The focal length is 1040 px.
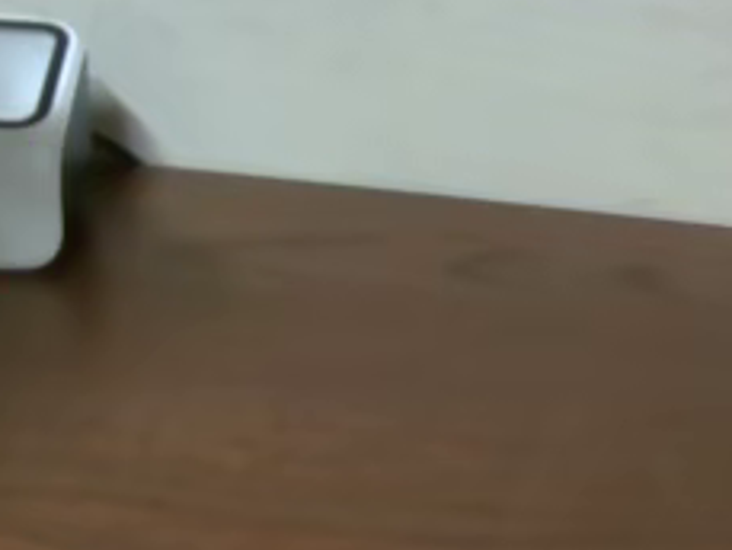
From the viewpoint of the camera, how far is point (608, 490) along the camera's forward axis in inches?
14.98

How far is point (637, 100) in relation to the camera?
1.906ft

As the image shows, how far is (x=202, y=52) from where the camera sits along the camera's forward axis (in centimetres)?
59.9

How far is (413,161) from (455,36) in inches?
2.99

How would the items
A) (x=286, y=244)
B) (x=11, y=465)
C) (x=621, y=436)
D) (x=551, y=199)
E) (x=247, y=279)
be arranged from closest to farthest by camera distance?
1. (x=11, y=465)
2. (x=621, y=436)
3. (x=247, y=279)
4. (x=286, y=244)
5. (x=551, y=199)

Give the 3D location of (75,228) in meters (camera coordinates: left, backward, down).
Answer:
(0.146, -0.554, -0.022)

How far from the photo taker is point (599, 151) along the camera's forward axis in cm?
59.6

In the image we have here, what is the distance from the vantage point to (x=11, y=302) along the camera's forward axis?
1.596 feet

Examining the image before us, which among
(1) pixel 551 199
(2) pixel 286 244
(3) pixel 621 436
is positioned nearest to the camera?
(3) pixel 621 436

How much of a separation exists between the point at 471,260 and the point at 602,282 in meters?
0.07

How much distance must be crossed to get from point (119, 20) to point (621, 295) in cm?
31.1

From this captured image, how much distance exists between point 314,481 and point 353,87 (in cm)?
28.2

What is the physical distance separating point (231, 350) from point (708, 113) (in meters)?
0.30

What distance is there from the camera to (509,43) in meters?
0.57

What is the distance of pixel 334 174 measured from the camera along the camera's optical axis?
0.62 metres

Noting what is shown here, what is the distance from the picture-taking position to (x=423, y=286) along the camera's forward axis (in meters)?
0.52

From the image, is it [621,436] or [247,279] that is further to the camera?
[247,279]

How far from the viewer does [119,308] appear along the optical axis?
48.5 centimetres

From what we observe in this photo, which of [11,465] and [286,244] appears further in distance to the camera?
[286,244]

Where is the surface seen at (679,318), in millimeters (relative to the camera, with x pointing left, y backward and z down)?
(-158, -506, 22)

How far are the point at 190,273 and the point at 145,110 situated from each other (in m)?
0.14

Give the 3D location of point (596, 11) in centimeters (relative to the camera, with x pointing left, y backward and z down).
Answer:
(-12.6, -56.2, -14.1)

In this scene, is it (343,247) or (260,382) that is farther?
(343,247)
